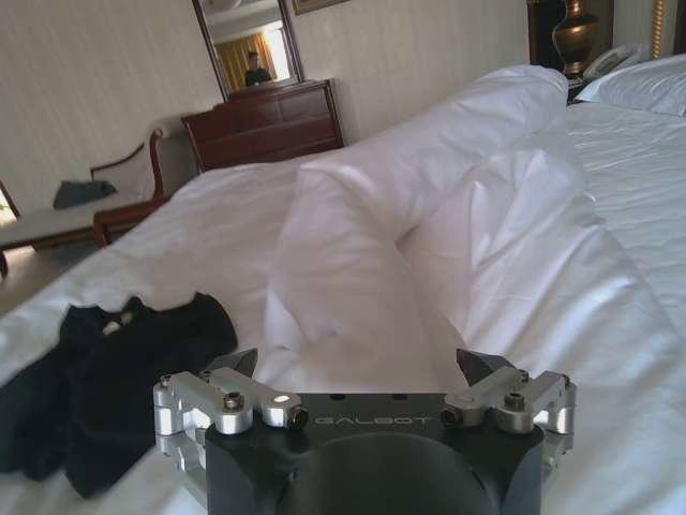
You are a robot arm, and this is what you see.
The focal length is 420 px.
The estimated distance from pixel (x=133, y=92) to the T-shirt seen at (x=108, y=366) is 3.8 metres.
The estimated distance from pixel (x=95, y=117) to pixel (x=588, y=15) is 3.7 metres.
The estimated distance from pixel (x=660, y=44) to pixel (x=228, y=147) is 2.7 metres.
